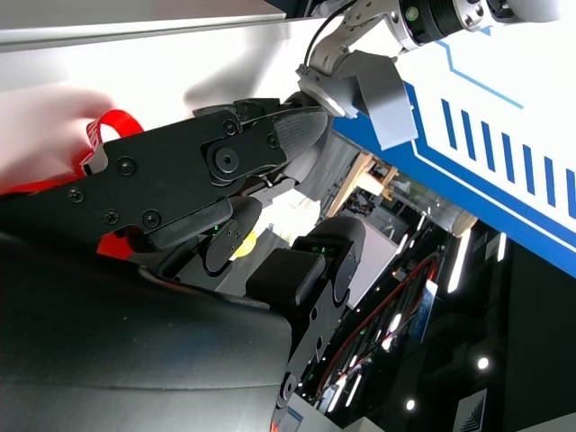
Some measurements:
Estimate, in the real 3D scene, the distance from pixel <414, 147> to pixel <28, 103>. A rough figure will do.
distance from pixel <414, 147> to pixel <28, 103> is roughly 1100 mm
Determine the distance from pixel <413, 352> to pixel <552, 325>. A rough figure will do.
The distance separating pixel <413, 352> and pixel <552, 325> is roughly 1436 mm.
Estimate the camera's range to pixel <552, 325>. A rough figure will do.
From the lens, pixel <552, 325> is about 2638 mm away.
